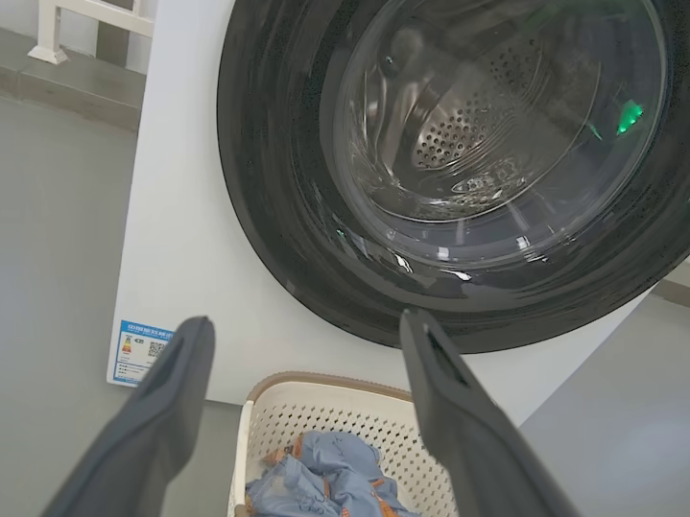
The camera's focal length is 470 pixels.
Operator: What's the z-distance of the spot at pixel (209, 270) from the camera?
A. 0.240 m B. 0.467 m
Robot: B
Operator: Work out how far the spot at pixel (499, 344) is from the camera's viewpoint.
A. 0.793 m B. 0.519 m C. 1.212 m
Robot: B
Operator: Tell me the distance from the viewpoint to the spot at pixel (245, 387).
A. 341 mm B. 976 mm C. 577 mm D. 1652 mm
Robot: C
